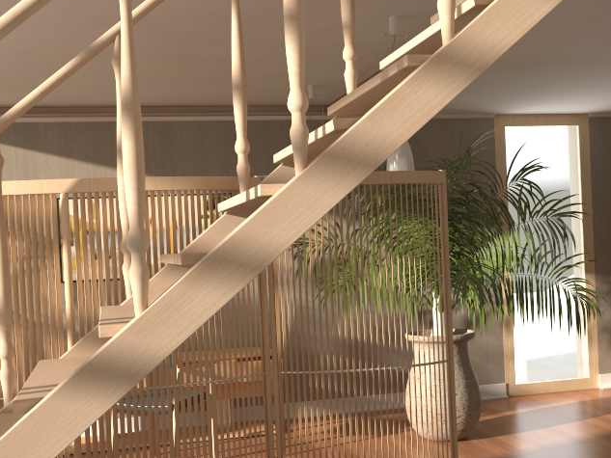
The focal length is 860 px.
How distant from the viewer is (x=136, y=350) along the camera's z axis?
2.07m

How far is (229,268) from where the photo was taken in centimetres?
213

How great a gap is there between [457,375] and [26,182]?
341 centimetres

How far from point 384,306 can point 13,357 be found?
14.4ft

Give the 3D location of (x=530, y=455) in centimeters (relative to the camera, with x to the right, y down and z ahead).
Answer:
(139, 140, 522)

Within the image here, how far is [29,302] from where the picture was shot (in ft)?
10.1

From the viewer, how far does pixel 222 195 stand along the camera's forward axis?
330 centimetres

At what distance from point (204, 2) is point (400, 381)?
13.2 ft

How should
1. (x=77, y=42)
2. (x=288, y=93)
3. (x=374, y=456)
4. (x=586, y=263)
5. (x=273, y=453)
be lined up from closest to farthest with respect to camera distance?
(x=273, y=453), (x=77, y=42), (x=374, y=456), (x=288, y=93), (x=586, y=263)

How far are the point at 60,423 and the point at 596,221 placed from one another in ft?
20.5

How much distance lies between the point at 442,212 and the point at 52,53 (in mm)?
2472

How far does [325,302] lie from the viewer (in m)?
3.35

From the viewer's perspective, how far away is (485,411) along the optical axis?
664 centimetres

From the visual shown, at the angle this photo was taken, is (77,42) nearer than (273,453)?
No

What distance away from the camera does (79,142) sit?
6.48 metres

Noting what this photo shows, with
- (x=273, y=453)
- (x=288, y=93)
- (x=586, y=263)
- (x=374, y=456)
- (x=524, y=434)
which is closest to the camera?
(x=273, y=453)

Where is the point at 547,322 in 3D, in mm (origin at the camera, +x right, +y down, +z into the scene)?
(2091, 808, 7316)

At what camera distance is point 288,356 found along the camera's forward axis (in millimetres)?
6782

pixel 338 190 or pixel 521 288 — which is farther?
pixel 521 288

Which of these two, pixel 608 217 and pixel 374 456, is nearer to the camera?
pixel 374 456

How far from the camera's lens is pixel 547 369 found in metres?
7.30

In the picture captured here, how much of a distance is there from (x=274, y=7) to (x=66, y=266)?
166 centimetres

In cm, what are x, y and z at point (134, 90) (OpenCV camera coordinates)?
(-42, -34, 211)
